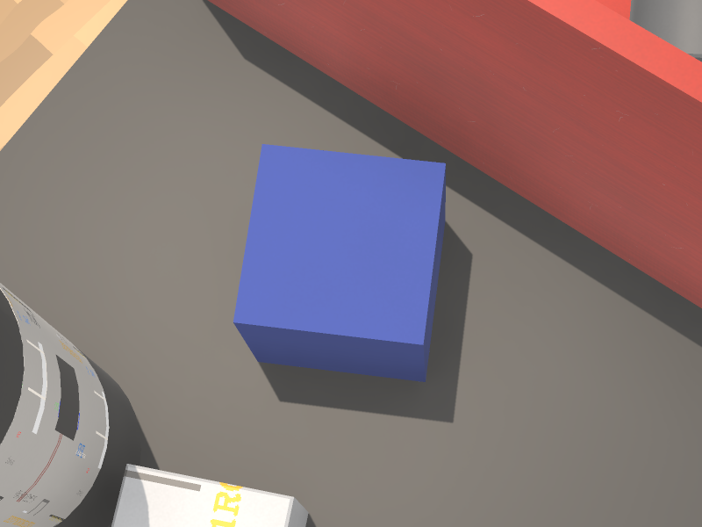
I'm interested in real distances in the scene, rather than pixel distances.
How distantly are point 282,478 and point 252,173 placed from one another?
0.304ft

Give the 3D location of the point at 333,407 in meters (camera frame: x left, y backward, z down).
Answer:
(0.005, -0.393, 0.041)

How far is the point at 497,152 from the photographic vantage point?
1.271 ft

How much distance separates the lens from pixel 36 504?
322 millimetres

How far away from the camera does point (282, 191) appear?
0.36 m

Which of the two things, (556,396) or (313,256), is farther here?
(556,396)

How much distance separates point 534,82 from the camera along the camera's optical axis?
328 millimetres

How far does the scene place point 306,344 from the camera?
365 mm

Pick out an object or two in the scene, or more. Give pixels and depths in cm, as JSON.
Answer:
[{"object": "cube", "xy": [342, 262], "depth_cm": 35.4}]

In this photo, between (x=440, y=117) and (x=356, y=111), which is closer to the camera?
(x=440, y=117)

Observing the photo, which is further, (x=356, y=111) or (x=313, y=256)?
(x=356, y=111)

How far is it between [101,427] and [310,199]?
3.13 inches

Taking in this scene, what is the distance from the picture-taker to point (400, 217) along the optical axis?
0.36 metres

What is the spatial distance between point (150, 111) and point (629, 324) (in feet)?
0.52

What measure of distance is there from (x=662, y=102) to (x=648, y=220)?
7.0 centimetres

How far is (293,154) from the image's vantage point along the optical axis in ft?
1.19

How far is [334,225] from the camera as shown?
356mm

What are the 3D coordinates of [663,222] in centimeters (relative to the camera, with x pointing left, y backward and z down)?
(-8.1, -35.5, -1.1)
